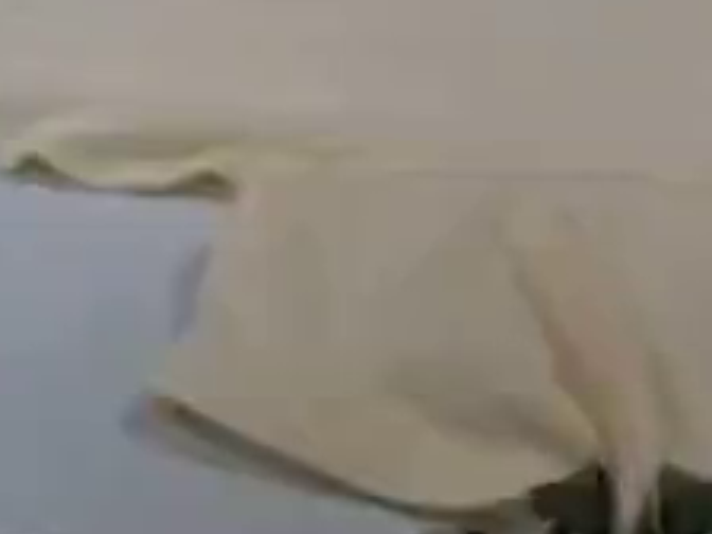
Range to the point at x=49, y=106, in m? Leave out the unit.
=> 0.386
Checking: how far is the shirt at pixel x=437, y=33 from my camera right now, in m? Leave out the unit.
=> 0.403
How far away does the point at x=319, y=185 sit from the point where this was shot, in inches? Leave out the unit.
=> 13.3
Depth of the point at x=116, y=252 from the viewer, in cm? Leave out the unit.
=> 32.6
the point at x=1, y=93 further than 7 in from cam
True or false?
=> True
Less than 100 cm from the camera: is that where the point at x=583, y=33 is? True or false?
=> True
